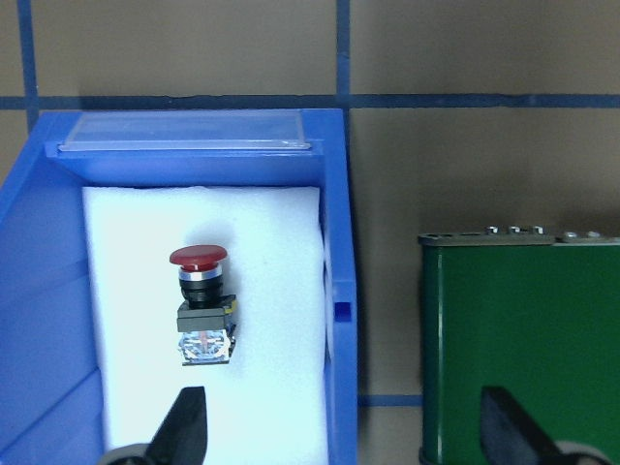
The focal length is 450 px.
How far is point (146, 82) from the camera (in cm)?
33.9
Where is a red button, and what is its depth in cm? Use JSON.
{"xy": [195, 257], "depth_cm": 28.9}
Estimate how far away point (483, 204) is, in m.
0.35
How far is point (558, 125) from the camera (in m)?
0.34
